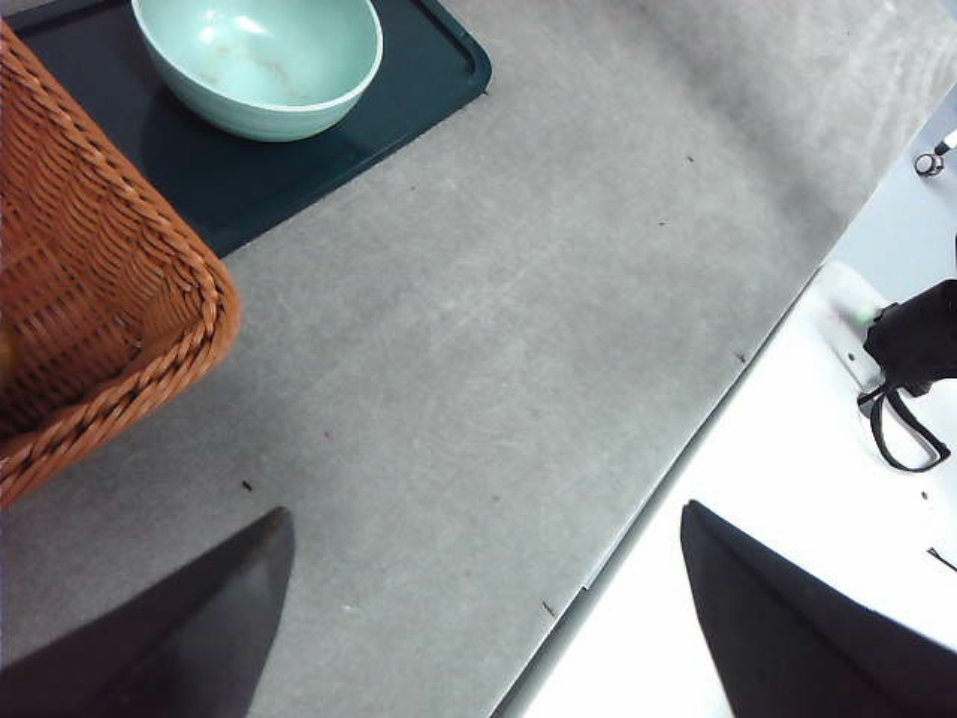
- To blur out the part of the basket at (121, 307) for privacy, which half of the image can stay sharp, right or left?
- Right
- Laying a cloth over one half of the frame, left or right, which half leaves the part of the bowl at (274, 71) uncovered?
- Right
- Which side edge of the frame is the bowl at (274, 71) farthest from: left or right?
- Right
